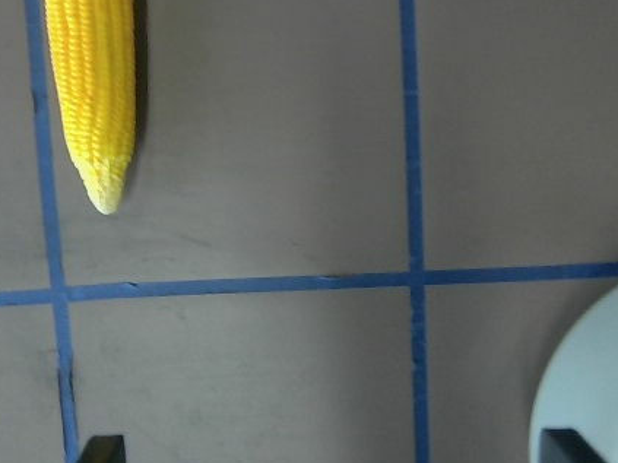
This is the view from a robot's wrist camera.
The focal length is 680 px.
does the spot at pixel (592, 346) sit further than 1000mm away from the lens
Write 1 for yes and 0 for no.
0
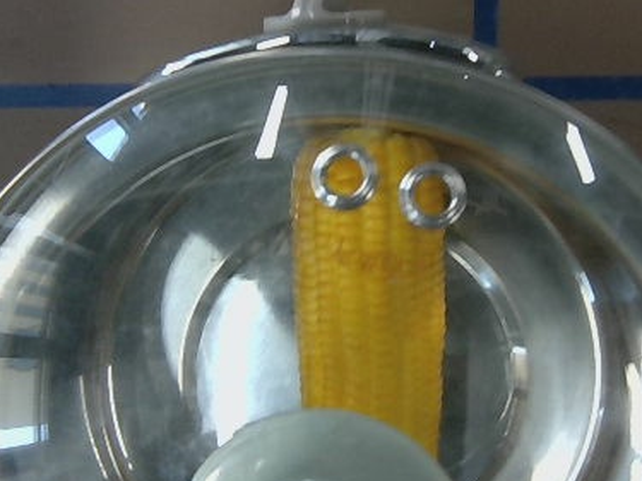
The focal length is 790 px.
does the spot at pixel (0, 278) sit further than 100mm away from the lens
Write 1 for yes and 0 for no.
1
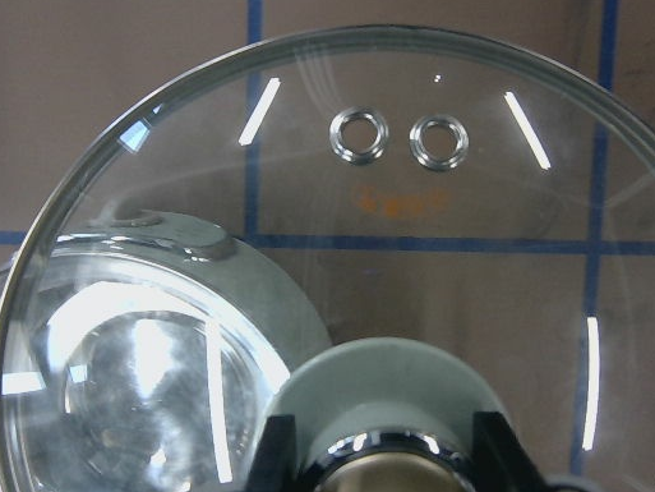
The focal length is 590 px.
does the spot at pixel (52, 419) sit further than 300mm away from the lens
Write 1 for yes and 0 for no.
0
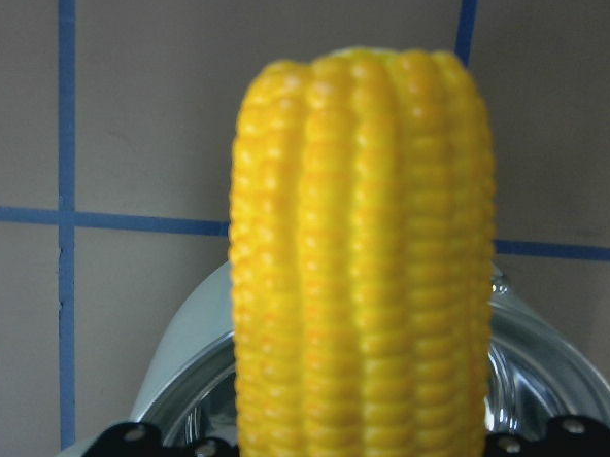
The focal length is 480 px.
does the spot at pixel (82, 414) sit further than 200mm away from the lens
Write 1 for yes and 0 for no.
1
